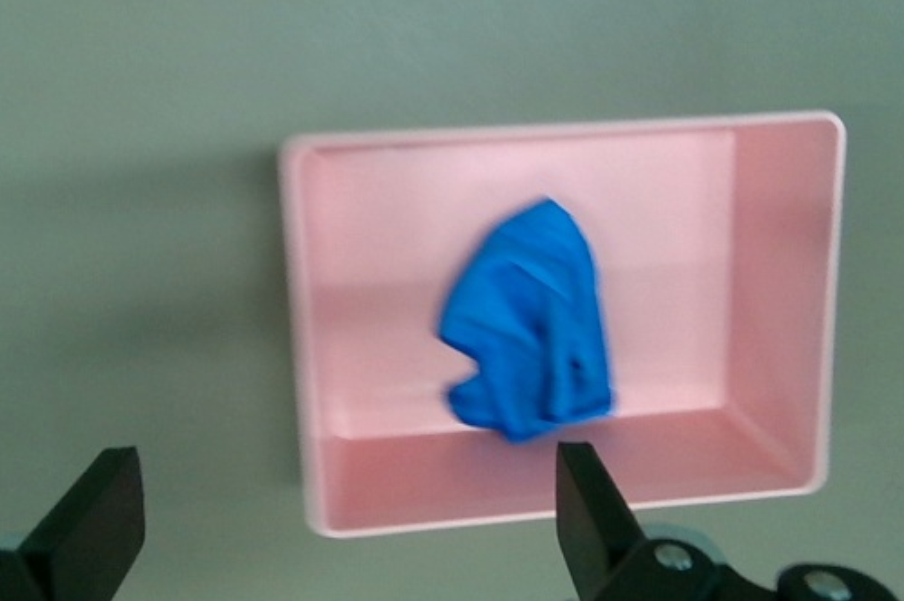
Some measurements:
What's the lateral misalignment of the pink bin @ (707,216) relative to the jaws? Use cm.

The sideways correction needed to align the end effector with the pink bin @ (707,216) is 24.0 cm to the right.

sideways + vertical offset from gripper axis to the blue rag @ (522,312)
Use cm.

To line the gripper up with the blue rag @ (522,312) in its own frame, it should move 10.0 cm to the right and 5.1 cm down.

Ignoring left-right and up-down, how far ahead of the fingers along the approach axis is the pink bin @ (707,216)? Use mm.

The along-axis distance from the fingertips to the pink bin @ (707,216) works out to 344 mm.

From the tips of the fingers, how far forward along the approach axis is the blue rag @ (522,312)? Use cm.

Along where the gripper points, the separation between its tips and the blue rag @ (522,312) is 30.8 cm.

